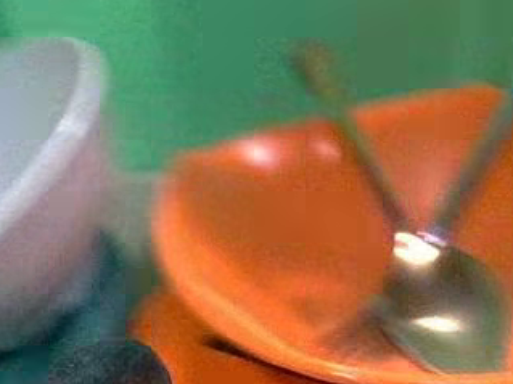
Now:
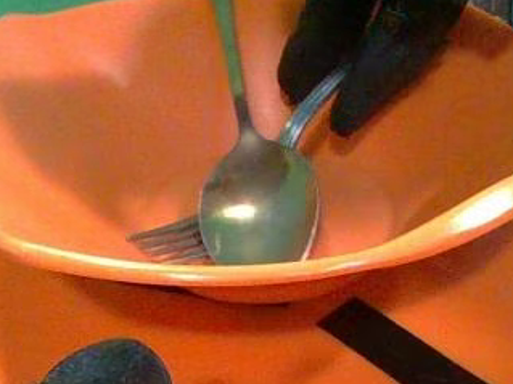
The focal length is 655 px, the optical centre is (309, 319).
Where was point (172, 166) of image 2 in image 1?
[331, 267]
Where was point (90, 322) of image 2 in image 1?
out of view
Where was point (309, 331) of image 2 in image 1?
out of view
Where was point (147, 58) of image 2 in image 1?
[317, 172]
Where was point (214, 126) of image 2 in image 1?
[370, 233]
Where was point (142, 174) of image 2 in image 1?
[305, 273]
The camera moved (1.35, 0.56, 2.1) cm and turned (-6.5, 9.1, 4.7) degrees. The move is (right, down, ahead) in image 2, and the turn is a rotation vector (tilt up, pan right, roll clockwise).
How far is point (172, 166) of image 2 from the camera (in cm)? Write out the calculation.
Same point in image 1: (331, 267)
Lens distortion: small
Without the rotation = (331, 267) rotated by (6.5, -9.1, -4.7) degrees = (218, 193)
Parallax in x = 218 − 172 = 46 px
Pixels from centre = 218 − 309 = -91 px
Depth = (focal length × move right − pixels from centre × move ahead) ÷ parallax = (655 × 1.35 − (-91) × 2.1) ÷ 46 = (884.25 − (-191.1)) ÷ 46 = 1075.35 ÷ 46 = 23.4 cm
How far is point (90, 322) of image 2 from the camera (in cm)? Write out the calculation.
Same point in image 1: out of view, so can't triangulate
Depth by eye ≈ 18.6 cm
